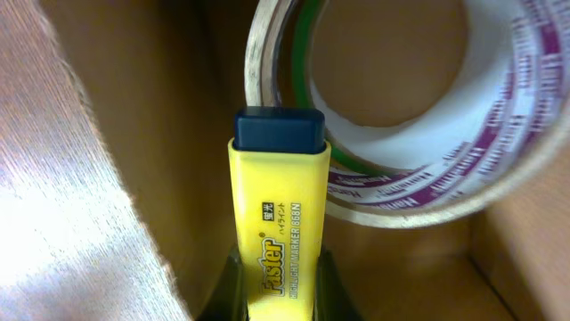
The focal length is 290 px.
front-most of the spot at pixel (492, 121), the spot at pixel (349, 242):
The spot at pixel (492, 121).
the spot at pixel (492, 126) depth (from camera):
10 centimeters.
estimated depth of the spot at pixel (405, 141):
14 centimeters.
